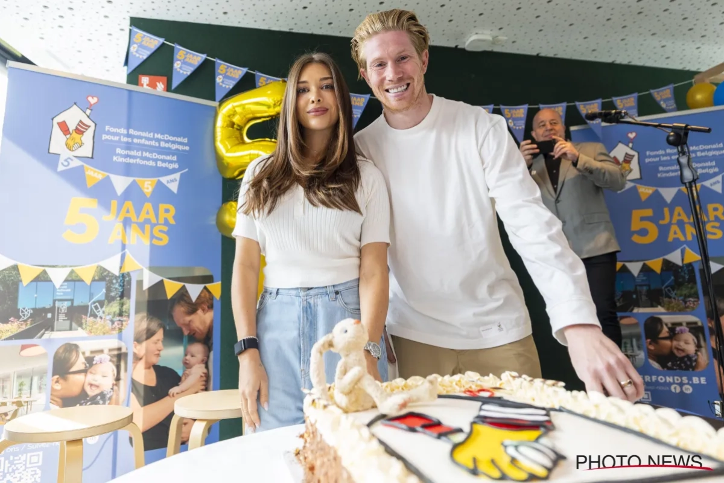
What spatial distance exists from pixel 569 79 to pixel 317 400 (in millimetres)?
3896

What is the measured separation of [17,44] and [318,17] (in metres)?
2.15

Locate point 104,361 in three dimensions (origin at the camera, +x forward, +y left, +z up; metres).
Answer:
(2.16, 1.28, -0.60)

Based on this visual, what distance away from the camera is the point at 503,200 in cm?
127

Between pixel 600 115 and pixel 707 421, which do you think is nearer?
pixel 707 421

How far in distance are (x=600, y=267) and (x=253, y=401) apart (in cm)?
251

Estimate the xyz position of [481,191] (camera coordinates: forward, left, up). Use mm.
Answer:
(1355, -371, 155)

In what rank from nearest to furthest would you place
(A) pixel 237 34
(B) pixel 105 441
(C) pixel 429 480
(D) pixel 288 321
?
(C) pixel 429 480 → (D) pixel 288 321 → (B) pixel 105 441 → (A) pixel 237 34

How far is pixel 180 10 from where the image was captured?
277cm

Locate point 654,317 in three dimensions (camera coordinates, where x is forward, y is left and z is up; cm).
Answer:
(297, -200, -52)

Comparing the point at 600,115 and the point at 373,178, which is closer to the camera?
the point at 373,178

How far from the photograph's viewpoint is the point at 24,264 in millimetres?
2068

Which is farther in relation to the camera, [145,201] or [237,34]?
[237,34]

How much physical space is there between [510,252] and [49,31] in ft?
11.8

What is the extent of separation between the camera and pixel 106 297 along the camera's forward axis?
2.22m

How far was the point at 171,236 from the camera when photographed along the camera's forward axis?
240cm

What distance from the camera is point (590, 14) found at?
3.11 m

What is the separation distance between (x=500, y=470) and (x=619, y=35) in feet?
12.9

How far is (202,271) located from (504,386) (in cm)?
200

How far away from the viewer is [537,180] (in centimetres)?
299

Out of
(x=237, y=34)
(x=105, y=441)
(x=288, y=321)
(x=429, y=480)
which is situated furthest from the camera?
(x=237, y=34)

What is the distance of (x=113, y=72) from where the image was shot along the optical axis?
142 inches

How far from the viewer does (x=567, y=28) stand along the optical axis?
3283 millimetres
